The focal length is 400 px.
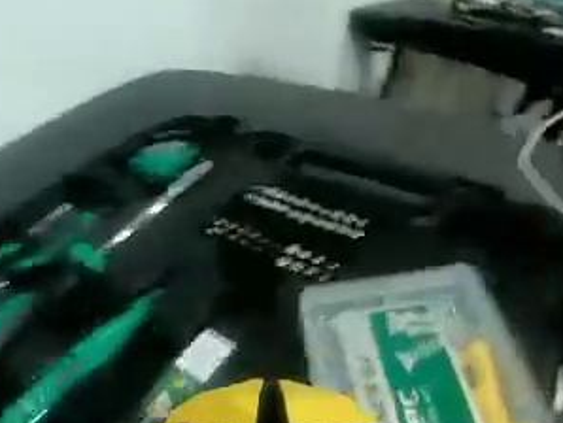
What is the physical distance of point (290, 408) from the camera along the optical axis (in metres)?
0.089

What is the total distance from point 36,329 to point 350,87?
1.132 meters

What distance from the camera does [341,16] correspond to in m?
0.979

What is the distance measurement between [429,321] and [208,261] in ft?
0.357

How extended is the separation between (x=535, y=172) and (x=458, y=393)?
251 millimetres

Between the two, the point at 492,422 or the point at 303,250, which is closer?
the point at 492,422

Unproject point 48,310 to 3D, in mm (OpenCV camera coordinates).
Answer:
(-116, 50, 170)

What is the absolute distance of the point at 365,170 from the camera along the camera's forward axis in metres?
0.250

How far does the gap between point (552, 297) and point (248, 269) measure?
15.3 cm

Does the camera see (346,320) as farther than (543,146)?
No

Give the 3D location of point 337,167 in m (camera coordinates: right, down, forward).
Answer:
(0.036, -0.029, 0.258)

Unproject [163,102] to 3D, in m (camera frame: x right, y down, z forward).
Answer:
(-0.136, -0.125, 0.437)

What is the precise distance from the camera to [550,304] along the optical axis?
0.158 m

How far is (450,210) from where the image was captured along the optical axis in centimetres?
21.6

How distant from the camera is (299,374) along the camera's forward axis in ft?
0.475

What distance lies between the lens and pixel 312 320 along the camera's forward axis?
0.165 m

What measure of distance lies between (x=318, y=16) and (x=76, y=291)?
0.920 m

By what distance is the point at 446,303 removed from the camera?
6.57 inches

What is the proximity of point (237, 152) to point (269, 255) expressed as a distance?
4.25 inches

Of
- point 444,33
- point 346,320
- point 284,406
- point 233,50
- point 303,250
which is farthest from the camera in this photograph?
point 444,33

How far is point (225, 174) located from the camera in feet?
0.854

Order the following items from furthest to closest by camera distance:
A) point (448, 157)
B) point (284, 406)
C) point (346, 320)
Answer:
point (448, 157), point (346, 320), point (284, 406)
